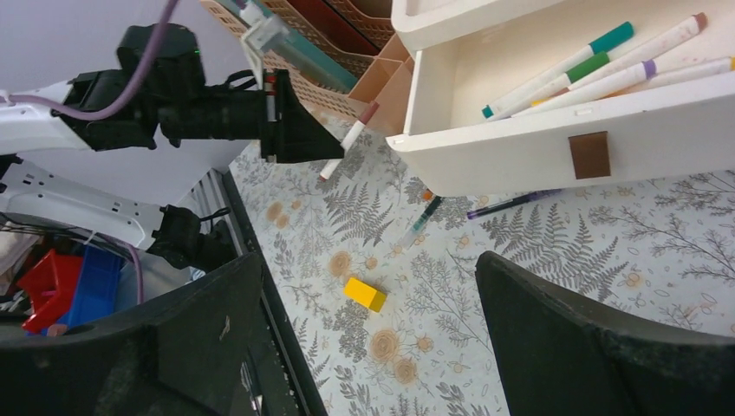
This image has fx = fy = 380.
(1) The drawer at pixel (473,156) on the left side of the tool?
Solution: no
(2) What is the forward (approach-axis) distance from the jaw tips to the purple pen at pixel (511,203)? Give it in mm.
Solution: about 217 millimeters
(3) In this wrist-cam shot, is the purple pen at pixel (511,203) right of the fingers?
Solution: yes
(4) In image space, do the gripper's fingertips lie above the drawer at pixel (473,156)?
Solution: no
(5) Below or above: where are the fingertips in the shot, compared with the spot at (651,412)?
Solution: above
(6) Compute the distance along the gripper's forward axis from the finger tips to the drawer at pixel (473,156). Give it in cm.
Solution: about 11.7 centimeters
